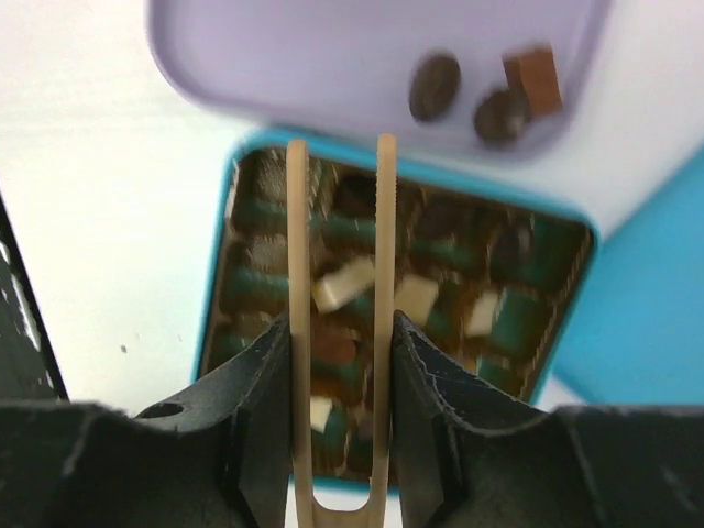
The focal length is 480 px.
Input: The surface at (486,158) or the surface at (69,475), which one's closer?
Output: surface at (69,475)
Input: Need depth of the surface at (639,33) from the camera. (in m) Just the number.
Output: 0.251
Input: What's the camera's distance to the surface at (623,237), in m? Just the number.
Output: 0.288
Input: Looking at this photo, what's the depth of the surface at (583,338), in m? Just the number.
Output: 0.310
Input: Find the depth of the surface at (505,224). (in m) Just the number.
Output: 0.234
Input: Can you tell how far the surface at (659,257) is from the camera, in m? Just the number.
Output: 0.295
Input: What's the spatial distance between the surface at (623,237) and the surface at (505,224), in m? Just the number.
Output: 0.104
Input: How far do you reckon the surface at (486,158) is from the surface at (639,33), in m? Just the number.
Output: 0.101
